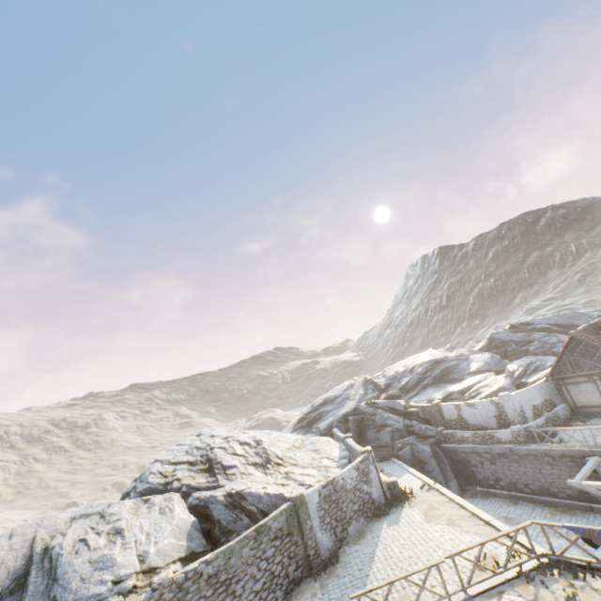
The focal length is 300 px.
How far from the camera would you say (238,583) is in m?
12.0

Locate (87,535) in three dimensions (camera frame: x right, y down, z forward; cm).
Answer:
(-921, 1018, 1301)

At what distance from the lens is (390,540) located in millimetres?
14508

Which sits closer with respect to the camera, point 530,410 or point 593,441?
point 593,441

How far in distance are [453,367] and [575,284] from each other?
65101 millimetres

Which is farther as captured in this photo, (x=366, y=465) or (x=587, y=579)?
(x=366, y=465)

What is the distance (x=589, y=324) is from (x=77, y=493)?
107925mm

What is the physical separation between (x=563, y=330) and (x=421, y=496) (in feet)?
110

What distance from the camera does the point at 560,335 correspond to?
120 ft

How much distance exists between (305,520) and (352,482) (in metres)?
3.81

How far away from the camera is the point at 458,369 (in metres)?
36.6

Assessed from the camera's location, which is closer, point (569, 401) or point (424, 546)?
point (424, 546)

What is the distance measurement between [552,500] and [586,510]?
1.60 meters

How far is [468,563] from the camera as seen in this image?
1152 cm

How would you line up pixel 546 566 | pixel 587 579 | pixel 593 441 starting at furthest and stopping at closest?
1. pixel 593 441
2. pixel 546 566
3. pixel 587 579

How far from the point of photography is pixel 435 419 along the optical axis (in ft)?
89.8

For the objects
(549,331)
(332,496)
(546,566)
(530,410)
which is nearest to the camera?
(546,566)

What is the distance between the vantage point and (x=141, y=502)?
51.9 feet

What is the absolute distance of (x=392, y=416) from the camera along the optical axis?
2800cm

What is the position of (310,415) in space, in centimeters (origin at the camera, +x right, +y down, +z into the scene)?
(126, 1467, 3831)

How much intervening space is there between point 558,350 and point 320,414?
2855cm

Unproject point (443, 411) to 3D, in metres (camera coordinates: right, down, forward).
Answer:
(12.49, 9.70, 26.20)

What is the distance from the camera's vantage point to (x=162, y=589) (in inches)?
417
